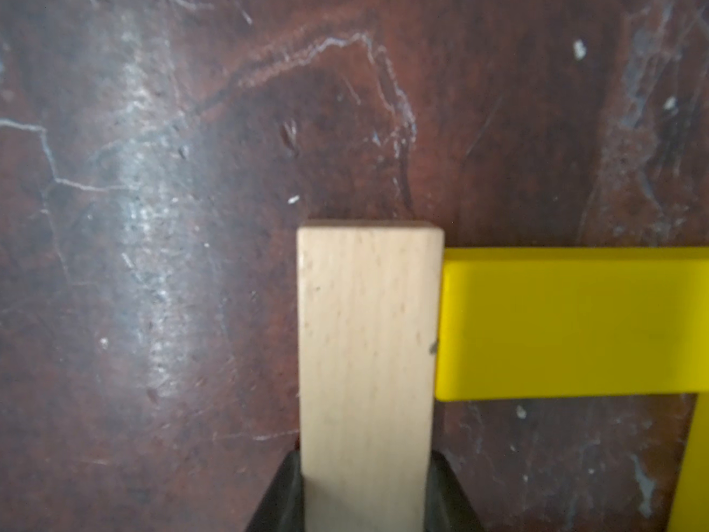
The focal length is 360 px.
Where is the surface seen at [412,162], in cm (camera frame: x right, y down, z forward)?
(1.3, -2.2, 8.2)

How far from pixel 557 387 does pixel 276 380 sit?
0.217ft

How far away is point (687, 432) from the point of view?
10.3 centimetres

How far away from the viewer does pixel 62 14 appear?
7.3 cm

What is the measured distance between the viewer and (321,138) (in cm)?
8.0

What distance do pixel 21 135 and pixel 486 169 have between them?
0.10m

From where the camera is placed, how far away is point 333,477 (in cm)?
8.3

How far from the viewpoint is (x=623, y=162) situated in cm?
8.5

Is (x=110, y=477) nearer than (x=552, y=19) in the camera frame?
No

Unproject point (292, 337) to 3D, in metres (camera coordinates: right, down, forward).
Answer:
(-0.015, 0.016, 0.091)

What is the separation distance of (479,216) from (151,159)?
75 mm

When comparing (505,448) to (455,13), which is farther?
(505,448)

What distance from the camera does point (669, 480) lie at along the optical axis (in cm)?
10.6

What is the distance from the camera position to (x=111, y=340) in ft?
0.29

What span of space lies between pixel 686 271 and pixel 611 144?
31 mm

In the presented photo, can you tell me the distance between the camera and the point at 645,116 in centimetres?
8.2

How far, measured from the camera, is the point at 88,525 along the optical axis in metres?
0.10

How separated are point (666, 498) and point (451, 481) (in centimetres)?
7.9

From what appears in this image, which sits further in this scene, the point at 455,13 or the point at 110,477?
the point at 110,477

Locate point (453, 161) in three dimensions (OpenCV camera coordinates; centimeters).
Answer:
(2.3, -2.3, 8.3)

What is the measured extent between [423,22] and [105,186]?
0.08m
